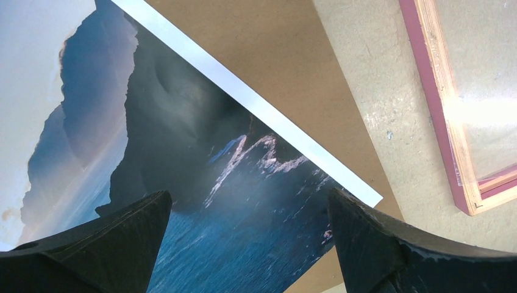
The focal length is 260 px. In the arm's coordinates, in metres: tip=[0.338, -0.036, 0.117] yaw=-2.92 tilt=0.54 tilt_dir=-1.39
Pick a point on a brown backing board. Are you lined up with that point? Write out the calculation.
Brown backing board: at (263, 36)
Where the gripper would land: (250, 145)
Error right in the image ≈ 0.010 m
Error up in the image ≈ 0.093 m
Image right, in the arm's axes = (cos(yaw), sin(yaw)) = (cos(-2.92), sin(-2.92)) = (-0.976, -0.220)
Image up, in the arm's axes = (-sin(yaw), cos(yaw)) = (0.220, -0.976)
Move = error right × image right + error up × image up = 0.010 × (-0.976, -0.220) + 0.093 × (0.220, -0.976) = (0.011, -0.093) m
New position = tip + move = (0.338, -0.036) + (0.011, -0.093) = (0.349, -0.129) m
Length of the move = √(0.011² + (-0.093)²) = 0.094 m
Lined up (within 0.02 m)? 0.094 ≥ 0.02, so no
